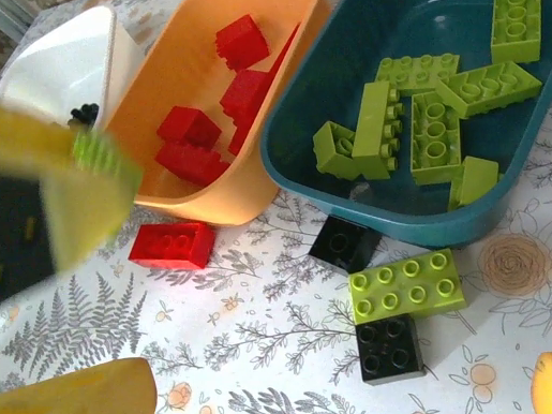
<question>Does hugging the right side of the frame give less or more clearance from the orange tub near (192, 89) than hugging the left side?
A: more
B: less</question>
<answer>A</answer>
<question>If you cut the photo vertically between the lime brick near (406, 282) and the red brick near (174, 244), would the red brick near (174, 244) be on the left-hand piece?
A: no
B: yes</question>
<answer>B</answer>
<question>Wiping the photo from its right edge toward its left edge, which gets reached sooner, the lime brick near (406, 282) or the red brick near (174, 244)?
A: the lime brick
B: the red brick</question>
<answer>A</answer>
